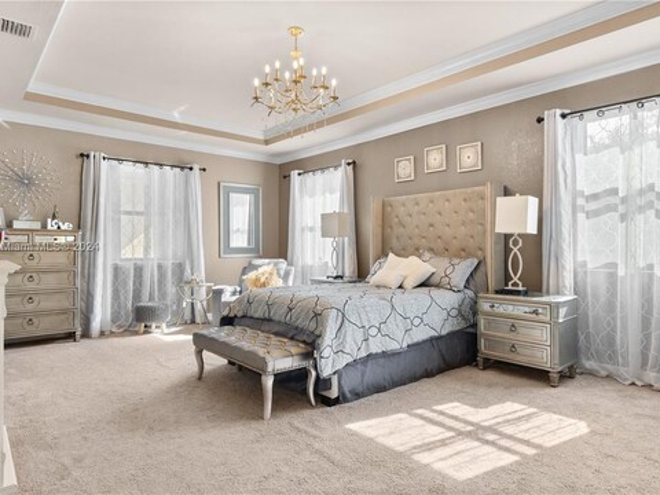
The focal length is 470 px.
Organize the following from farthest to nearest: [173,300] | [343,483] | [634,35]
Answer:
1. [173,300]
2. [634,35]
3. [343,483]

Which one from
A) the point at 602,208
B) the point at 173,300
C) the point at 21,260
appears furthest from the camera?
the point at 173,300

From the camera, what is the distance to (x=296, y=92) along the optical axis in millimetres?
3637

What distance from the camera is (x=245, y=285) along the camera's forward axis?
19.8ft

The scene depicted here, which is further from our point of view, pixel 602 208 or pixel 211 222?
pixel 211 222

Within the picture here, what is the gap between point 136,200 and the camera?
6275 millimetres

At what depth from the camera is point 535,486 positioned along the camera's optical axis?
2068 mm

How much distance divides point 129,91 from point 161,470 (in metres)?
4.11

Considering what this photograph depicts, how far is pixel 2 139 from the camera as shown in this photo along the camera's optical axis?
5431mm

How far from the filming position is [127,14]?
3.45 m

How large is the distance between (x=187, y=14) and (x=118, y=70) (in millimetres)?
1453

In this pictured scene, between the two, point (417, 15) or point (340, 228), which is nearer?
point (417, 15)

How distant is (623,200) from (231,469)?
3.45m

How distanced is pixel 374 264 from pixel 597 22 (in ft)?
10.4

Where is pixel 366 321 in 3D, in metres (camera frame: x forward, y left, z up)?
(3.43, -0.27, -0.54)

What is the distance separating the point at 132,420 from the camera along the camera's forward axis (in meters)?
3.05

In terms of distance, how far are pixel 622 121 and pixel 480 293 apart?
185cm

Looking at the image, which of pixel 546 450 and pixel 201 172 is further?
pixel 201 172

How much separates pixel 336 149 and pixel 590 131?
3496mm

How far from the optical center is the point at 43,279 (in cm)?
534

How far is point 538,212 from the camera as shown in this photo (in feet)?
13.6

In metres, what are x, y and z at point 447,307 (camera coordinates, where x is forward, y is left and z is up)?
(4.02, -1.03, -0.52)

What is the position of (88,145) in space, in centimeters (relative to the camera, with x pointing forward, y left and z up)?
(597, 295, 126)
